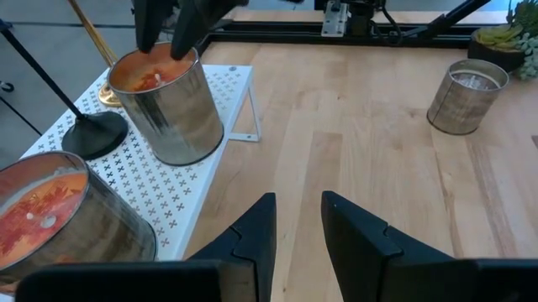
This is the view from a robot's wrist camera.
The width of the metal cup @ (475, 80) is 0.076 m.
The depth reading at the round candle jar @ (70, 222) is 0.134 m.
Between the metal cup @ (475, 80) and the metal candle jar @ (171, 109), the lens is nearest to the metal candle jar.
